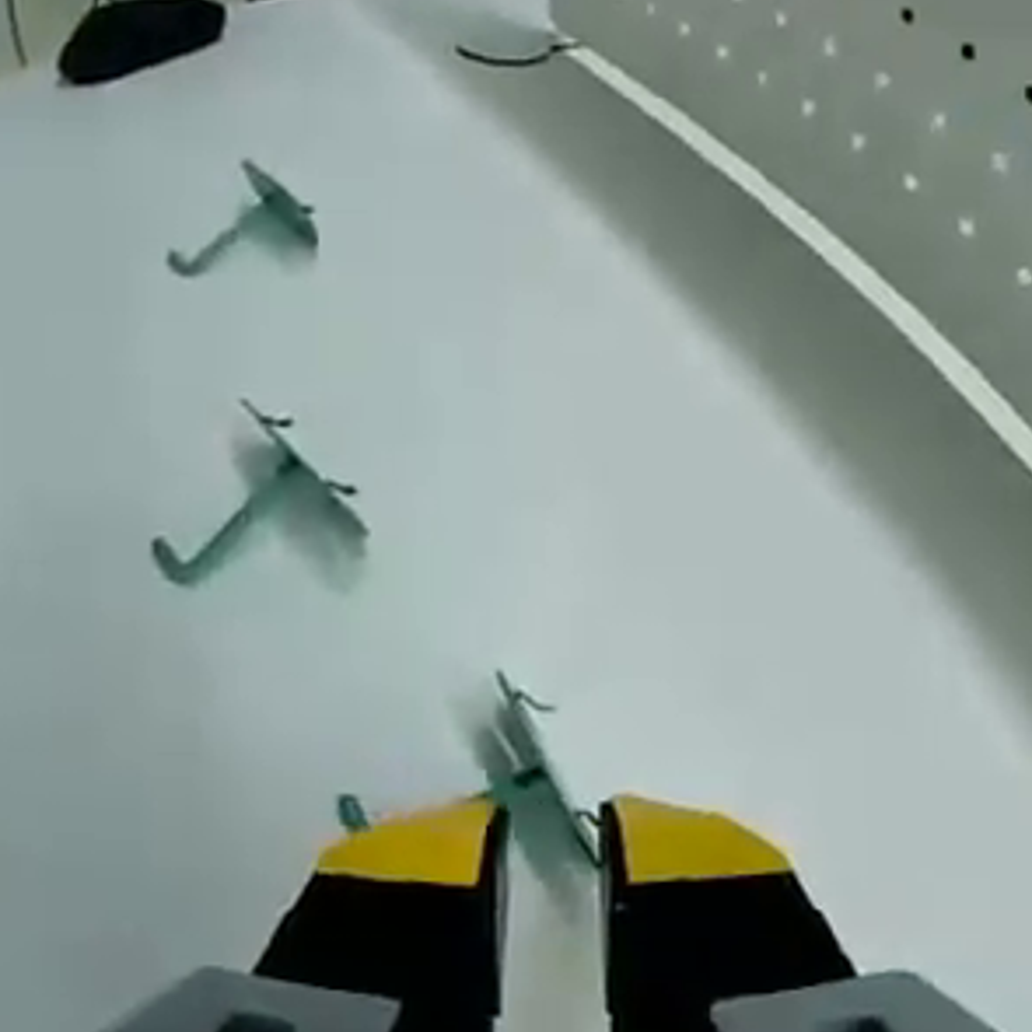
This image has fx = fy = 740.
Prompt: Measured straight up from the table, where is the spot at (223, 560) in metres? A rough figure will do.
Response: Approx. 0.00 m

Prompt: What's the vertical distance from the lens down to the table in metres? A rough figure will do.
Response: Approx. 0.15 m

